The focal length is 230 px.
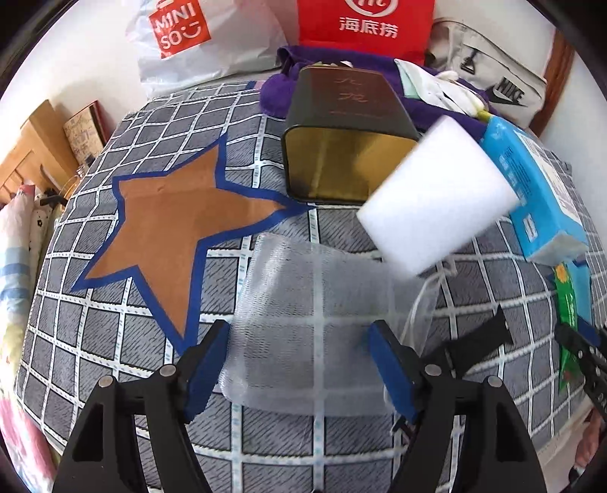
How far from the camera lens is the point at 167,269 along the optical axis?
0.440 ft

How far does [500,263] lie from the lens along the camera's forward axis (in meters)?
0.14

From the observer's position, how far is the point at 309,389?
10.6cm

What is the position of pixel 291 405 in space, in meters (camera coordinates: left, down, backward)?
(0.004, 0.071, -0.102)

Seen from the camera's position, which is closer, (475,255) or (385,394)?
(385,394)

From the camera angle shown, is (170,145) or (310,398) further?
(170,145)

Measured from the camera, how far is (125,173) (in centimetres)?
17.7

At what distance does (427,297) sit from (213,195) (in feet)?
0.53

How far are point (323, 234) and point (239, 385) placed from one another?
10.1 centimetres

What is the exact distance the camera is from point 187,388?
0.213 feet

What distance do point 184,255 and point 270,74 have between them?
0.32 meters

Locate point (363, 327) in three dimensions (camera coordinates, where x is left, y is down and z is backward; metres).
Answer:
(-0.034, 0.034, -0.119)

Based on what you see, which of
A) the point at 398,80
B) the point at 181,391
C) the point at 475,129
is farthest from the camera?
the point at 398,80

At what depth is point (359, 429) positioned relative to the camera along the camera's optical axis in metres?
0.10

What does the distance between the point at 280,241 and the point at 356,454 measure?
132 mm

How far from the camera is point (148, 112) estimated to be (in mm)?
232

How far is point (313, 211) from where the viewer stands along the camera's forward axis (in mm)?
154

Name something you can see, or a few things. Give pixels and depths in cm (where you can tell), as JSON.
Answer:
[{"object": "dark tin box", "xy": [341, 132], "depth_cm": 10.6}, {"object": "white foam block", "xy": [436, 193]}, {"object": "red bag", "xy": [364, 27]}, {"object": "sheer white mesh bag", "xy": [318, 314]}, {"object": "white Miniso bag", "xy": [197, 41]}]
